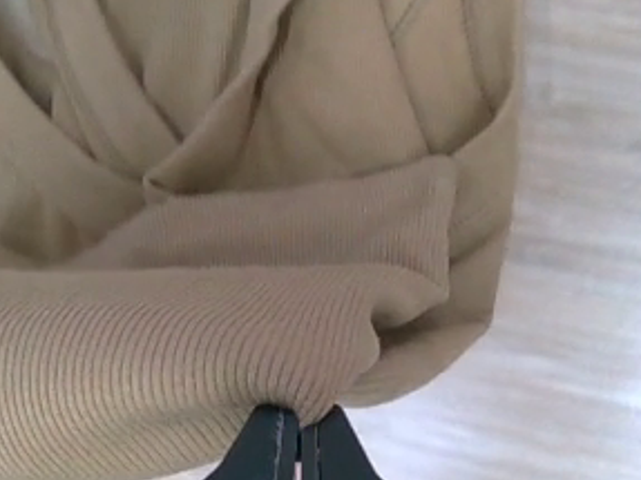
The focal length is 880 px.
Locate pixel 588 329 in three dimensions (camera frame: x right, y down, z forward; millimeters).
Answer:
(86, 29, 281)

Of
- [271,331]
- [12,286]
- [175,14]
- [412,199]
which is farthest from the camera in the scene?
[175,14]

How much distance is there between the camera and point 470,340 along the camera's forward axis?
27.0 centimetres

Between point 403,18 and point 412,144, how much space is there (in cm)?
4.0

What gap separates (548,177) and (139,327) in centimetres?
16.9

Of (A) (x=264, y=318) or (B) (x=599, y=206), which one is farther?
(B) (x=599, y=206)

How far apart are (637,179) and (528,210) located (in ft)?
0.114

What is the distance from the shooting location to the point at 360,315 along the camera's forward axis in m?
0.151

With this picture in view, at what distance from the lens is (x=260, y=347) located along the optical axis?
141mm

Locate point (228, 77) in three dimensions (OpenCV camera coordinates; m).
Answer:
(-0.029, -0.052, 0.286)

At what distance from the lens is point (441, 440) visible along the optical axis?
29.3 centimetres

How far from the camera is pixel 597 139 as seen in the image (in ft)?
0.910

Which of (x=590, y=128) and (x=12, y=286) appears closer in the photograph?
(x=12, y=286)

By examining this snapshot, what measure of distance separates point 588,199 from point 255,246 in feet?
0.348

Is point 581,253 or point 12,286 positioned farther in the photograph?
point 581,253

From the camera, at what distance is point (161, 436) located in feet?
0.488

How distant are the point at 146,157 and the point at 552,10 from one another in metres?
0.137

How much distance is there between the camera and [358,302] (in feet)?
0.506

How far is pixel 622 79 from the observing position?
275 mm

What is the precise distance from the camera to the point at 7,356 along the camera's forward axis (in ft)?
0.519

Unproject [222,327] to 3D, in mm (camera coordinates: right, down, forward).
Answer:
(-17, 15, 147)

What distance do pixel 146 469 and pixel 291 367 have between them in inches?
1.48

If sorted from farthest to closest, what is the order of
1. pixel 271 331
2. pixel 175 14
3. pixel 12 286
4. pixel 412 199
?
pixel 175 14 > pixel 412 199 > pixel 12 286 > pixel 271 331
